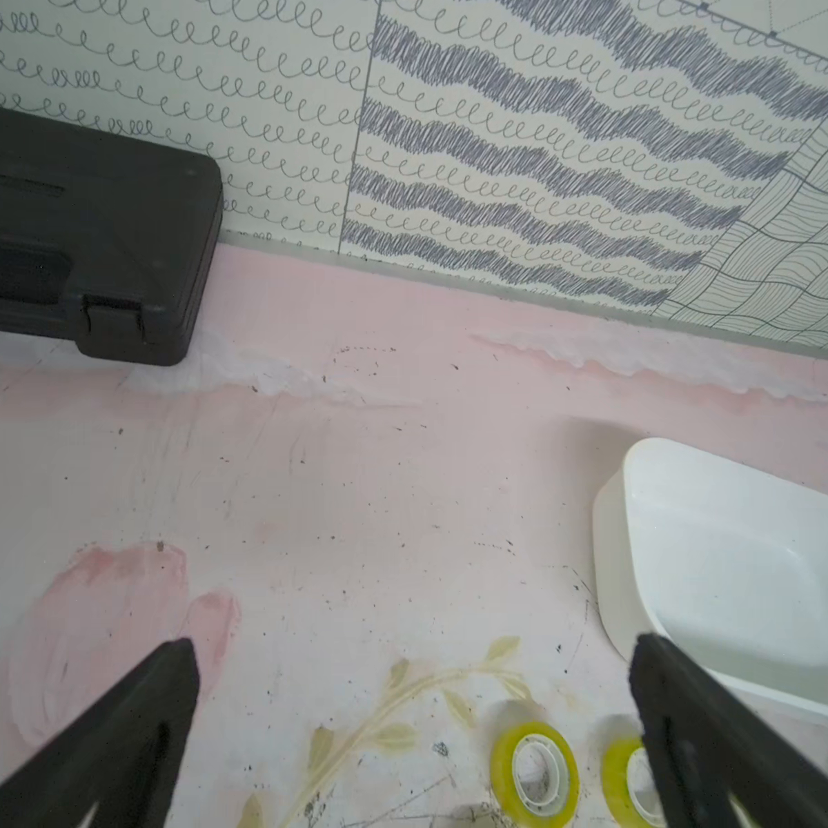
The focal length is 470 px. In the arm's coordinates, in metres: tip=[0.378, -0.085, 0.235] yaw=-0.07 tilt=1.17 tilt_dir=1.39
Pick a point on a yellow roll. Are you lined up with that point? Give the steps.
Yellow roll: at (535, 789)
Going straight down, the gripper lands at: (319, 758)
Gap right in the picture ≈ 0.130 m
Gap up in the picture ≈ -0.012 m
Picture right, in the arm's axes = (cos(yaw), sin(yaw)) = (cos(-0.07), sin(-0.07)) = (0.998, -0.070)
Picture up, in the arm's axes = (-sin(yaw), cos(yaw)) = (0.070, 0.998)
Move = gap right * picture right + gap up * picture up = 0.130 * (0.998, -0.070) + (-0.012) * (0.070, 0.998) = (0.129, -0.021) m
Target = tip + move = (0.378, -0.085) + (0.129, -0.021) = (0.507, -0.106) m
Length of the move = sqrt(0.129^2 + (-0.021)^2) = 0.131 m
Lined up (within 0.02 m)? 0.131 >= 0.02, so no
